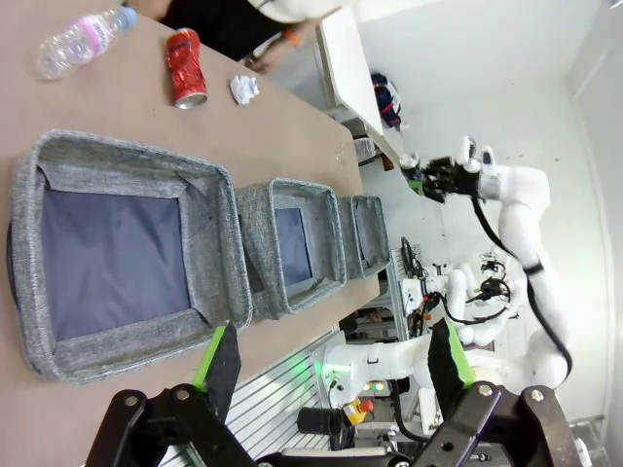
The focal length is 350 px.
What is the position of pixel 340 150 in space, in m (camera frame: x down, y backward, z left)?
(-0.287, -1.115, -0.076)

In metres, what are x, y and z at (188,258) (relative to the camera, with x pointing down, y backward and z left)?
(0.027, -0.470, 0.179)

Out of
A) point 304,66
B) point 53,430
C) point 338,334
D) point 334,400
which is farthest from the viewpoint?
point 304,66

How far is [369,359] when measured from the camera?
0.990m

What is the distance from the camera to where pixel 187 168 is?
0.422 meters

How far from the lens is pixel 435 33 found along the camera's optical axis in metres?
2.143

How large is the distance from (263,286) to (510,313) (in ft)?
5.880

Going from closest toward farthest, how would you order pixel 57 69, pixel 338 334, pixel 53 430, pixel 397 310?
pixel 53 430
pixel 57 69
pixel 338 334
pixel 397 310

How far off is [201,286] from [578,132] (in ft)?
12.372

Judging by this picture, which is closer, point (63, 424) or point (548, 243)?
point (63, 424)

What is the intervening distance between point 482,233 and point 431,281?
5.445 feet

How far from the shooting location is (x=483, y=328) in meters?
1.805

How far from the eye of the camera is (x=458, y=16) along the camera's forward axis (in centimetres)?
191.3

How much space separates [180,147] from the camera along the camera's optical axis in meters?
0.495

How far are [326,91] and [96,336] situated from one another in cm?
118.0

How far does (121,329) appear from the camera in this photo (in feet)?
1.162

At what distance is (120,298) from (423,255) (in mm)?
3621

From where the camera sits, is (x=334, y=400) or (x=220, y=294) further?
(x=334, y=400)

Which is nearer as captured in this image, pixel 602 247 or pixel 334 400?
pixel 334 400

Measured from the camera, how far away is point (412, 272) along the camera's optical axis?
2.336 metres

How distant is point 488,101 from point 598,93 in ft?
4.016

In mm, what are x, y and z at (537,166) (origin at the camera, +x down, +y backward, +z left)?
(-728, -3014, -2223)

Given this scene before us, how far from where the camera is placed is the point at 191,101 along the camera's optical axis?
0.509 m
